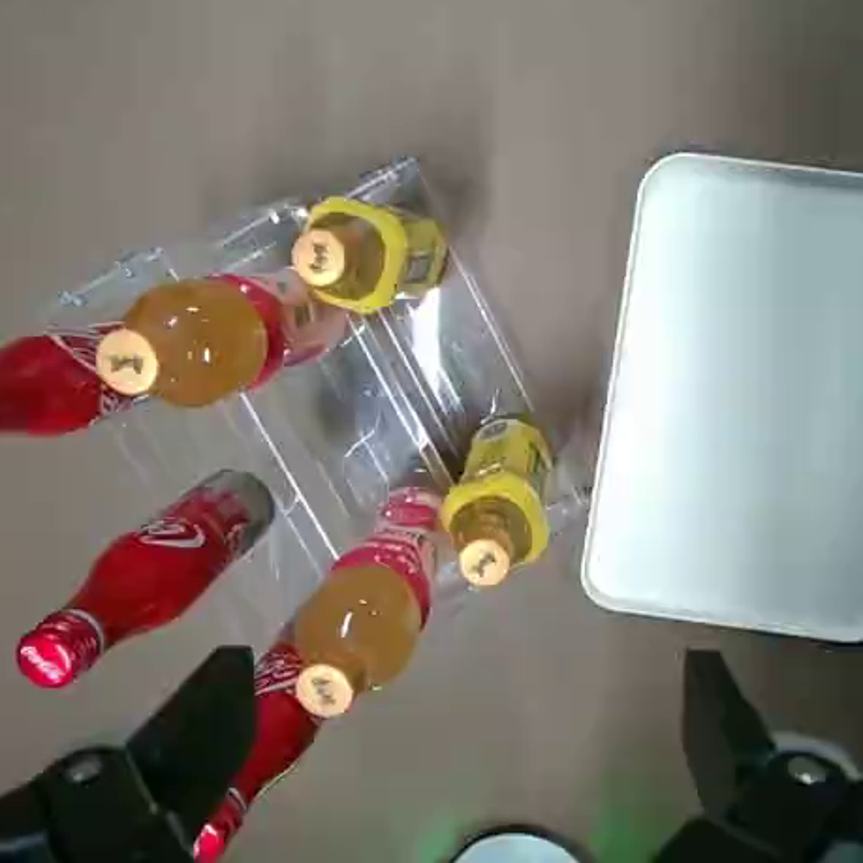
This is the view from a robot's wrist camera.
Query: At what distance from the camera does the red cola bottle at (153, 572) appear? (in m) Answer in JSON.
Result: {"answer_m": 0.364}
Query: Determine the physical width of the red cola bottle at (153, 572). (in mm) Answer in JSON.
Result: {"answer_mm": 49}
